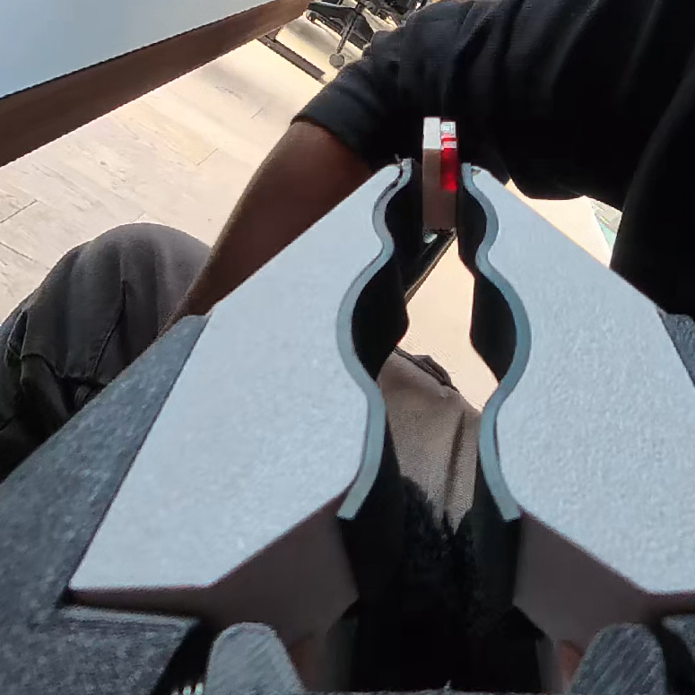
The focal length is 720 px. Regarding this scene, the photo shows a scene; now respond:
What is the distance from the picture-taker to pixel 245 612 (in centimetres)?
6.9

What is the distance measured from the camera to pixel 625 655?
0.197 ft

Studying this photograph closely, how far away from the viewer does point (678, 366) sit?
0.085 m

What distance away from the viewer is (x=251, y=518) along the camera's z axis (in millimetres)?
75

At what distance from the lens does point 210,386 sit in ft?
0.295

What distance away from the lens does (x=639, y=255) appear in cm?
28.5

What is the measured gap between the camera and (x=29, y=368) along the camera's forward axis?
39.6 centimetres
